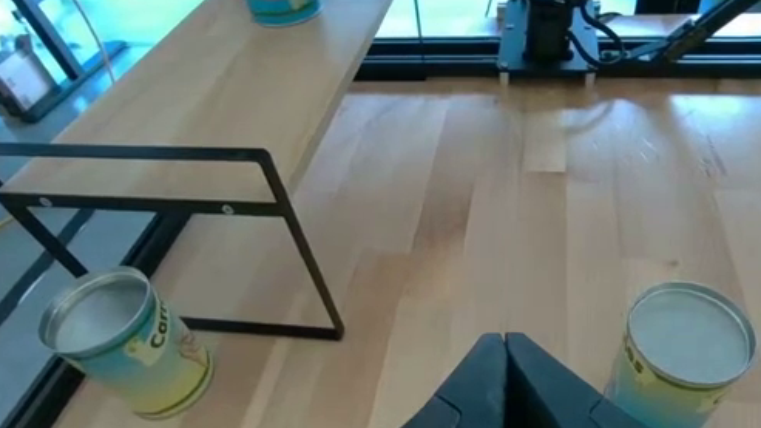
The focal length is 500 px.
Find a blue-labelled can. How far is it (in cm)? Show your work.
Position in the image: (111, 326)
Opposite edges: (66, 289), (202, 390)
Span in pixels = √((202 - 66)² + (390 - 289)²) = 169 px
Actual span ≈ 11.4 cm
Distance = focal length · actual span / span in pixels = 500 · 11.4 / 169 = 33.7 cm
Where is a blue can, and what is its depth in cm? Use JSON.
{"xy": [280, 8], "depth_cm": 45.3}
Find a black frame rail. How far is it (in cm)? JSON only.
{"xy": [19, 203], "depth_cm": 32.5}
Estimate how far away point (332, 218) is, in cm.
50.0
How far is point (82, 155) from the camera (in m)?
0.288
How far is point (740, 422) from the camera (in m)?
0.338
